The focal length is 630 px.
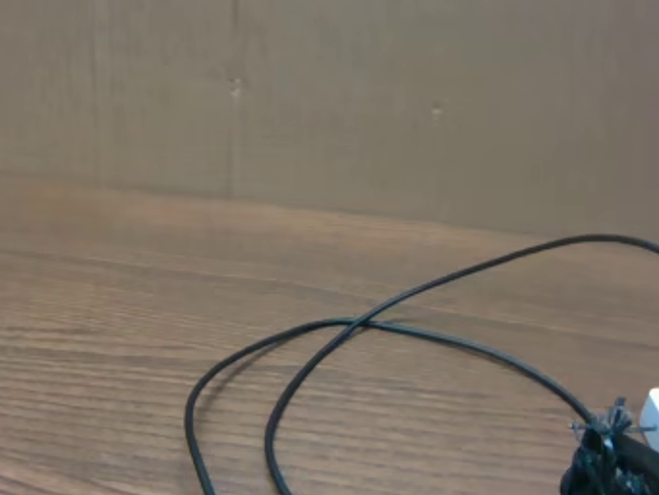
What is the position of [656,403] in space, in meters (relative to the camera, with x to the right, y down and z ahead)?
(0.181, 0.087, 0.371)

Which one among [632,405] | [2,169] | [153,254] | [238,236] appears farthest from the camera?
[2,169]

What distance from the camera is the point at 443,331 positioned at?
18.27 inches

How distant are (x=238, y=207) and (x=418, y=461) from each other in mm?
349

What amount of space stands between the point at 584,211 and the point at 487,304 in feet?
0.592

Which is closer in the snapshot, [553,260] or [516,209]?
[553,260]

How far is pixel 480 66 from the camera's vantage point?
0.571 metres

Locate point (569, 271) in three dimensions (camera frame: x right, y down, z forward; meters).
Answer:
(0.206, 0.020, 0.566)

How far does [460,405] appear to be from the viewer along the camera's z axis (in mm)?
394

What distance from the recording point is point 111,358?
0.400m

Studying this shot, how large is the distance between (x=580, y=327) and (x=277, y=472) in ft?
0.894

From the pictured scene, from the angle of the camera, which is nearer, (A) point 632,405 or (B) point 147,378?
(B) point 147,378

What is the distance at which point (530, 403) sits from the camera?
403mm

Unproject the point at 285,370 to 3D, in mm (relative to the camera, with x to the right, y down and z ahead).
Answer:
(-29, 79, 408)

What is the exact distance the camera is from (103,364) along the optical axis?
1.290ft

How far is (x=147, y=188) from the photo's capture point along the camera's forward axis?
0.656 metres

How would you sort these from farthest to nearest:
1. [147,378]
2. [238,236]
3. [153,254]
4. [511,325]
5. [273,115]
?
[273,115] > [238,236] > [153,254] > [511,325] > [147,378]

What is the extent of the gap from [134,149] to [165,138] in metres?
0.038

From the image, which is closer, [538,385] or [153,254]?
[538,385]

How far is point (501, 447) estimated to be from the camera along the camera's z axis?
0.365 meters

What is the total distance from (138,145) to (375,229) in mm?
260

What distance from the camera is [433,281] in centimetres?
52.5

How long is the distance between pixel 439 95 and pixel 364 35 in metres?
0.088
